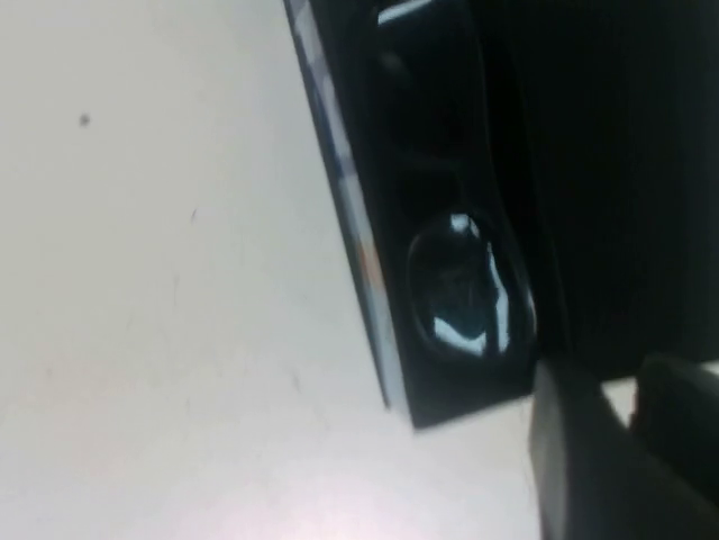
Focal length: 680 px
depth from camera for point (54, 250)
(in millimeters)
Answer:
233 millimeters.
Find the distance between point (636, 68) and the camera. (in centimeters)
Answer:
The camera is 22.4 centimeters from point (636, 68).
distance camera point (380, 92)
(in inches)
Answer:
It's about 8.6 inches away.
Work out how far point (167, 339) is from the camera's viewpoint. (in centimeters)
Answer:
It's roughly 24.3 centimeters from the lens.
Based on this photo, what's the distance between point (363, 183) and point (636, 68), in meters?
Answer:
About 0.097 meters, straight-line.
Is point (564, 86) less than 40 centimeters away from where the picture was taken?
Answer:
Yes.
